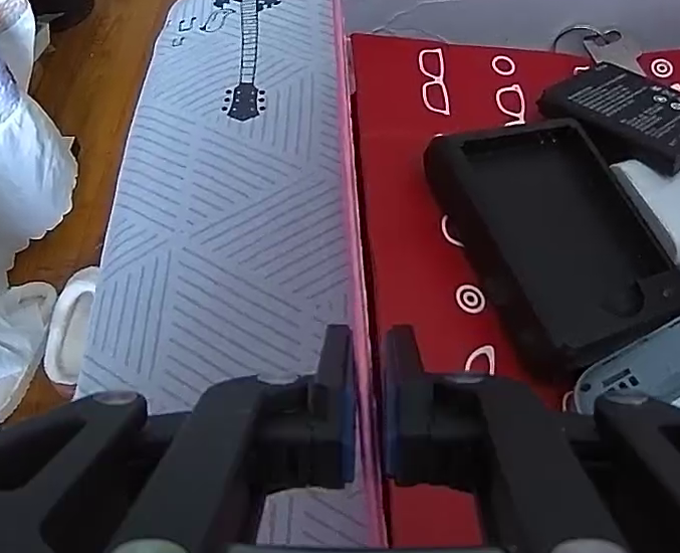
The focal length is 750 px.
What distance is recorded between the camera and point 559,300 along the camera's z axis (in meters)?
0.21

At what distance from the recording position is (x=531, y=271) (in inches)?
8.64

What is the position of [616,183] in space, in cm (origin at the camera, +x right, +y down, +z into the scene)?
(9.1, -2.9, 23.6)

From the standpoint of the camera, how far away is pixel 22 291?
40.48 inches

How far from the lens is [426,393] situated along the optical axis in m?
0.10

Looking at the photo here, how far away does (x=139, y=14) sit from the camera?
1483mm

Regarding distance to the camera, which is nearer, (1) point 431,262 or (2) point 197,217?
(1) point 431,262

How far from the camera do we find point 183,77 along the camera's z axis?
12.35 inches

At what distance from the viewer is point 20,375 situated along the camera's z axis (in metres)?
0.86

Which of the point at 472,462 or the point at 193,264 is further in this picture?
the point at 193,264

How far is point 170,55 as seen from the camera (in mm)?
324

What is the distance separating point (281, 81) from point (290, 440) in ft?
0.78

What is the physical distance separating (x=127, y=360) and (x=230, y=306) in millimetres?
39

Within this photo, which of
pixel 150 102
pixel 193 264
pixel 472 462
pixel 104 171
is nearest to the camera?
pixel 472 462

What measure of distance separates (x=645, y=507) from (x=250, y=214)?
212mm

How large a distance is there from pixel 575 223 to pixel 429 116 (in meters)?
0.07

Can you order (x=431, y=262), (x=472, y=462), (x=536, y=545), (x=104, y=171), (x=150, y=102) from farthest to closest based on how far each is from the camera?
(x=104, y=171), (x=150, y=102), (x=431, y=262), (x=472, y=462), (x=536, y=545)

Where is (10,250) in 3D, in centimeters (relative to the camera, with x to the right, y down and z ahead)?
(-50.1, -2.7, 106.5)

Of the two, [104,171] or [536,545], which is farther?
[104,171]

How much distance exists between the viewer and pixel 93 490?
78mm

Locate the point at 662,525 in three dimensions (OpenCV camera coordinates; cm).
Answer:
(3.3, 2.7, 7.1)

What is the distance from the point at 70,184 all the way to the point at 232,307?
3.149ft

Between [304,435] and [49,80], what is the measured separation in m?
1.44
